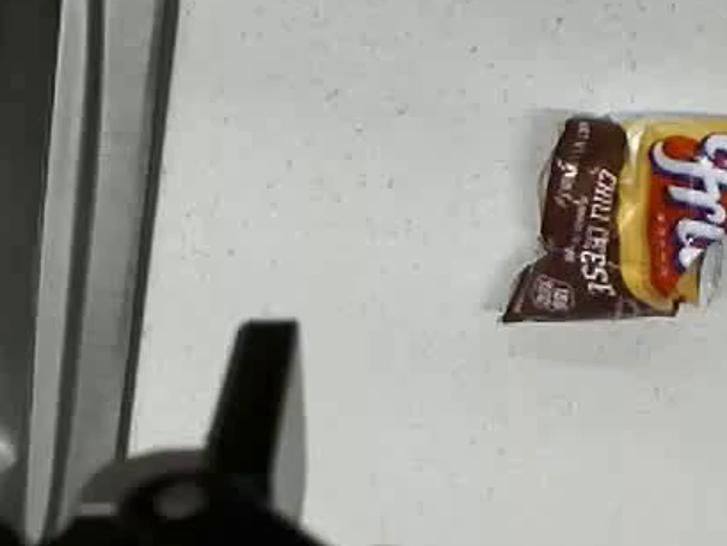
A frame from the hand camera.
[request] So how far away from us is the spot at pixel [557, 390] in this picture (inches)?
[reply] roughly 26.2 inches
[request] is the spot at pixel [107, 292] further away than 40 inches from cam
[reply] no
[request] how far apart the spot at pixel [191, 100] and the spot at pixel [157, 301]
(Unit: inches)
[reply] roughly 4.1 inches
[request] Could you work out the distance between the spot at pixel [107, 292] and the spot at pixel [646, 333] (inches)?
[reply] roughly 10.5 inches
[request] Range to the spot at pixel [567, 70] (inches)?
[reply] roughly 23.2 inches
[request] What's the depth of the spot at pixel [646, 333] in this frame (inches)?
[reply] roughly 25.5 inches
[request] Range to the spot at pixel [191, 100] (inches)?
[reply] roughly 23.3 inches
